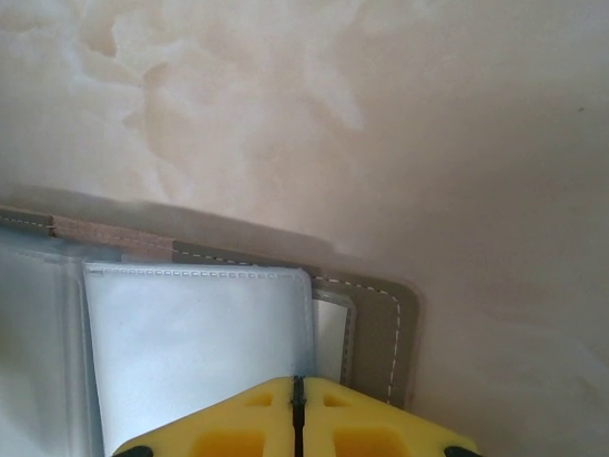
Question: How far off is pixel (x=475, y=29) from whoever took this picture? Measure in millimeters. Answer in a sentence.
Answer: Relative to the camera, pixel (x=475, y=29) sits at a depth of 76 millimeters.

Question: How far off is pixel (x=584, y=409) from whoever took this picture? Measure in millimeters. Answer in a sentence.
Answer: Relative to the camera, pixel (x=584, y=409) sits at a depth of 75 millimeters.

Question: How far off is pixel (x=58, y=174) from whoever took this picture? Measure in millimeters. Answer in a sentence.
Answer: Relative to the camera, pixel (x=58, y=174) sits at a depth of 126 millimeters.

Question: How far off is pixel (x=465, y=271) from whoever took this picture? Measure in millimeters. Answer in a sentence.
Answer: Relative to the camera, pixel (x=465, y=271) sits at a depth of 81 millimeters.

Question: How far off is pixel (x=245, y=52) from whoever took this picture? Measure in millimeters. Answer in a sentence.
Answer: Relative to the camera, pixel (x=245, y=52) sits at a depth of 96 millimeters.

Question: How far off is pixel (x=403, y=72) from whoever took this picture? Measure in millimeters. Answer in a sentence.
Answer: Relative to the camera, pixel (x=403, y=72) sits at a depth of 82 millimeters.

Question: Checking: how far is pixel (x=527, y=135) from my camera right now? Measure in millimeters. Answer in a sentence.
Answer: The range from the camera to pixel (x=527, y=135) is 74 millimeters.

